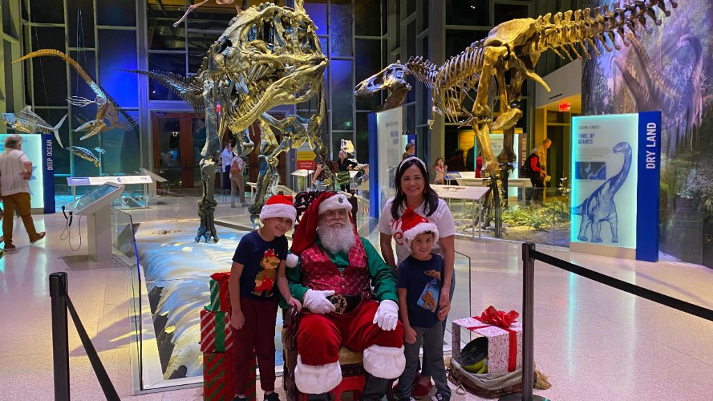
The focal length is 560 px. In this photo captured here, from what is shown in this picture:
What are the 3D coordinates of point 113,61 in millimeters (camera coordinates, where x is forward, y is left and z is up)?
(17000, 7357, 4199)

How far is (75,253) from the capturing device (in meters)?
8.23

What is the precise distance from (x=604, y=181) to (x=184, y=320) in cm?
589

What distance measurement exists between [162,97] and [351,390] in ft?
51.9

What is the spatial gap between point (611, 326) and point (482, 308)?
111 centimetres

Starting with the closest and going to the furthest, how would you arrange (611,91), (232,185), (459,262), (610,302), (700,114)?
(459,262) → (610,302) → (700,114) → (611,91) → (232,185)

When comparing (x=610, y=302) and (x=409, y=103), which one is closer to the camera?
(x=610, y=302)

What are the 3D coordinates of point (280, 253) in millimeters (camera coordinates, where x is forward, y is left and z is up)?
(3104, 417, -294)

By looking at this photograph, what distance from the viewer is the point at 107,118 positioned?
53.0ft

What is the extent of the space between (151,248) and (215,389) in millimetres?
4947

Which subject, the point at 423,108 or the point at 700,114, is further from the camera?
the point at 423,108

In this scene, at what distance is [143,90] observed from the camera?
55.8ft

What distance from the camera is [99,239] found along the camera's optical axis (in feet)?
24.8

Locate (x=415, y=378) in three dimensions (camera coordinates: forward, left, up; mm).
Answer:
(3365, -352, -1065)

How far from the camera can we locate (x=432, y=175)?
1627 cm

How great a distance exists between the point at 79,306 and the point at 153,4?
14.2m

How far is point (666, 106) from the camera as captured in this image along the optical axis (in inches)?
305

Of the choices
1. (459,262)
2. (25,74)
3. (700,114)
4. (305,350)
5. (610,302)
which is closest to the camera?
(305,350)

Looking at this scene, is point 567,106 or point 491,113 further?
point 567,106

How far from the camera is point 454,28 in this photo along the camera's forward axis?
1670cm

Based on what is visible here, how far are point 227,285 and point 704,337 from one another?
382cm

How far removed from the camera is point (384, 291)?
3.11 metres

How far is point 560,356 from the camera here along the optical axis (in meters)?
4.06
